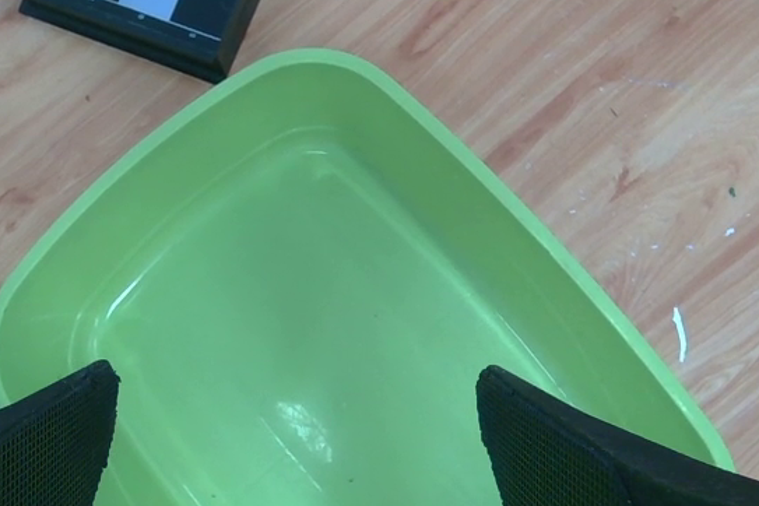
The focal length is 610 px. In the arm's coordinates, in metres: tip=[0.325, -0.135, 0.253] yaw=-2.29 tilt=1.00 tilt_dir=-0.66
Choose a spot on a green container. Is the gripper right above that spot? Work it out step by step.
Green container: at (297, 264)
Going straight down, the gripper lands at: (333, 373)
Error right in the image ≈ -0.024 m
Error up in the image ≈ 0.070 m
Image right, in the arm's axes = (cos(yaw), sin(yaw)) = (cos(-2.29), sin(-2.29)) = (-0.659, -0.752)
Image up, in the arm's axes = (-sin(yaw), cos(yaw)) = (0.752, -0.659)
Move = error right × image right + error up × image up = -0.024 × (-0.659, -0.752) + 0.070 × (0.752, -0.659) = (0.068, -0.028) m
New position = tip + move = (0.325, -0.135) + (0.068, -0.028) = (0.393, -0.163) m
Distance to move = √(0.068² + (-0.028)²) = 0.074 m
Lined up (within 0.02 m)? 0.074 ≥ 0.02, so no
